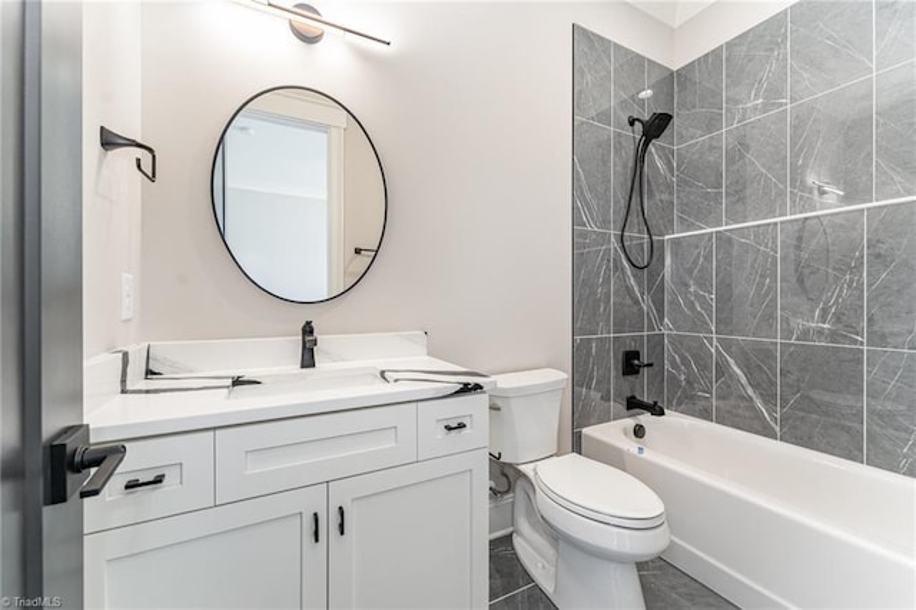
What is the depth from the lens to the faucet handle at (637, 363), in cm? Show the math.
Edge pixels: (621, 363), (653, 363)
True size parallel to the image plane: about 18.5 cm
Size in pixels = 653 - 621 = 32 px
Focal length: about 400 px
Distance = focal length * true size / size in pixels = 400 * 18.5 / 32 = 231.2 cm
